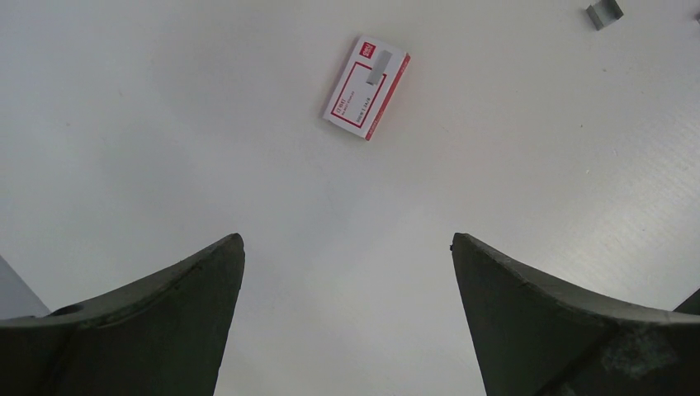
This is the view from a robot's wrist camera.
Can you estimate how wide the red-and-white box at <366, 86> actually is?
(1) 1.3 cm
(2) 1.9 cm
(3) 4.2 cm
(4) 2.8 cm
3
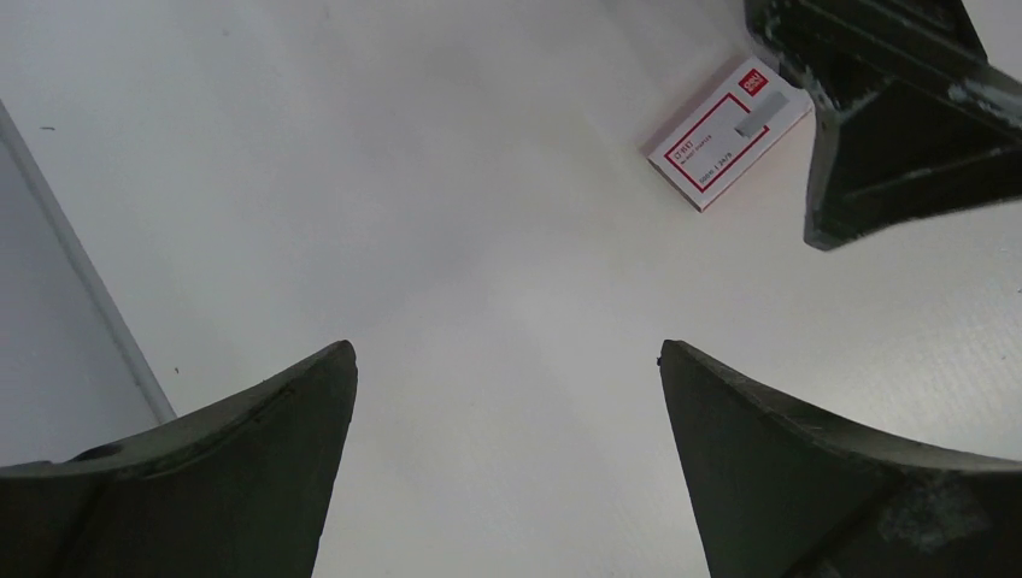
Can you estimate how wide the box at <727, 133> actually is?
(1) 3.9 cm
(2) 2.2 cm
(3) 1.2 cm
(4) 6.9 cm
1
